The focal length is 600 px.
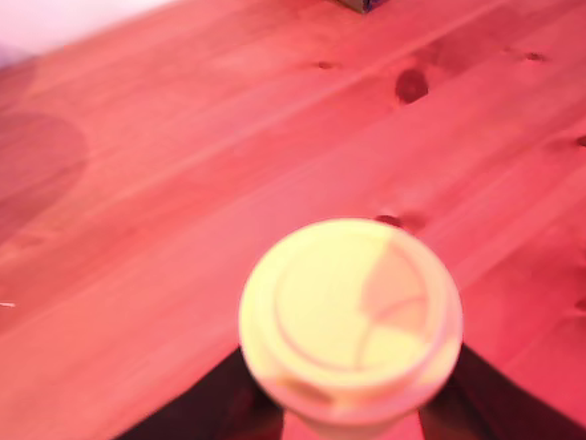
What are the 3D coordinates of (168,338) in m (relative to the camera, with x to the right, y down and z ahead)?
(-0.069, 0.066, 0.342)

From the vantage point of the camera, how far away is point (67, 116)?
0.468 m

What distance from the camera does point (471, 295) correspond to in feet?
1.149

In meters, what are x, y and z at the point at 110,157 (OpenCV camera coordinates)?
(-0.130, -0.045, 0.437)

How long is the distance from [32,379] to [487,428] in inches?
11.98

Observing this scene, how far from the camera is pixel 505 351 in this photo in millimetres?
328

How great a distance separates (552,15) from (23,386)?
1.681 feet

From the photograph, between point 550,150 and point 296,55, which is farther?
point 296,55

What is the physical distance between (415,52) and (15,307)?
0.360 meters

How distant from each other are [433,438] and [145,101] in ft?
1.366

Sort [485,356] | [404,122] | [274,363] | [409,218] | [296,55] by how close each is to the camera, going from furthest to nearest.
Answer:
[296,55]
[404,122]
[409,218]
[485,356]
[274,363]

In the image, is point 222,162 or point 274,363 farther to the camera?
point 222,162

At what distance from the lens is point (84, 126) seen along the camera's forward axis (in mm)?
459

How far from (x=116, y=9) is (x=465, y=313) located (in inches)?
16.17

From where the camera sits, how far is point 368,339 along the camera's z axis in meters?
0.087

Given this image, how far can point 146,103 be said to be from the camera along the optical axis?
475 millimetres

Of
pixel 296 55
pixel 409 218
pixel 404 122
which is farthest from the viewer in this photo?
pixel 296 55

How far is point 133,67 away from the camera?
50.6 centimetres

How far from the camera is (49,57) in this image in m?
0.519

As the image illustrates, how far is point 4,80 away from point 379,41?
314 mm

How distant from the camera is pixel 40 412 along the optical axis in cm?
31.9

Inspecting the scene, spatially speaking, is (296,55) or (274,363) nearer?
(274,363)

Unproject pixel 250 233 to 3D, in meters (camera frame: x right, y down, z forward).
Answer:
(-0.027, 0.008, 0.387)
